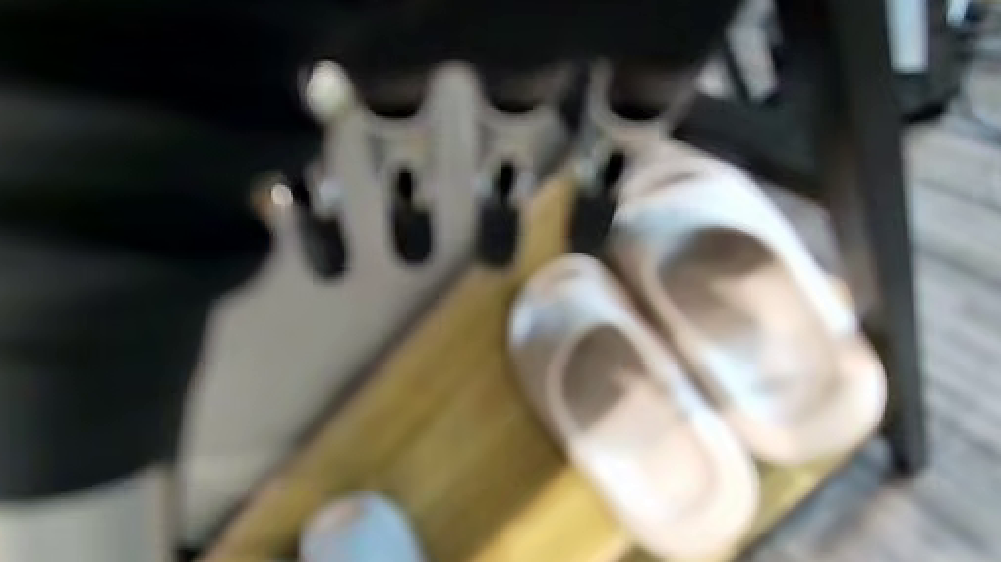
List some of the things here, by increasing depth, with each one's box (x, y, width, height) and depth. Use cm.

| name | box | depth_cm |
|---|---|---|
| white slipper | [610, 149, 277, 315] | 42.2 |
| white slipper | [509, 255, 250, 303] | 44.0 |

